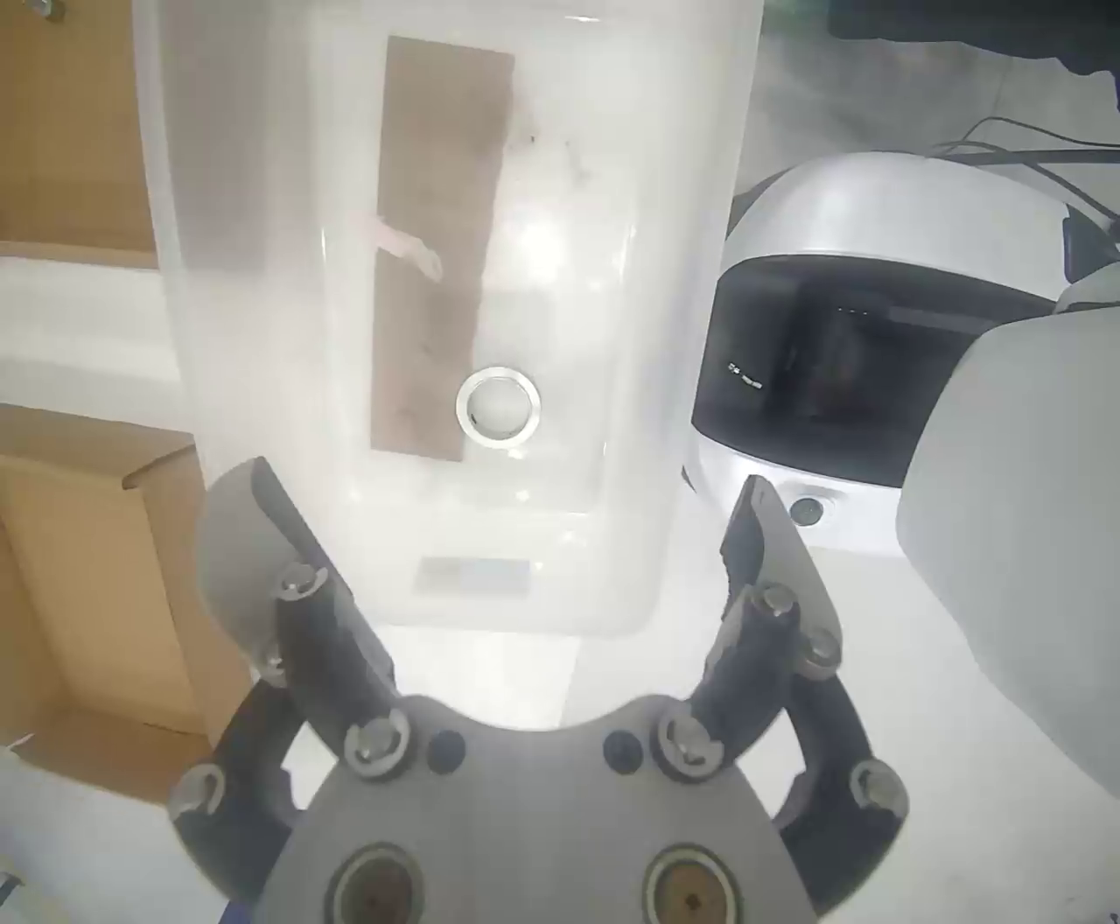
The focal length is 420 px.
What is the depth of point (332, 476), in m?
0.28
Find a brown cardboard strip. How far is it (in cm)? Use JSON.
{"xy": [442, 175], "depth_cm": 21.6}
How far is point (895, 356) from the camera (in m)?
0.61
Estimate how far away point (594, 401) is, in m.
0.26
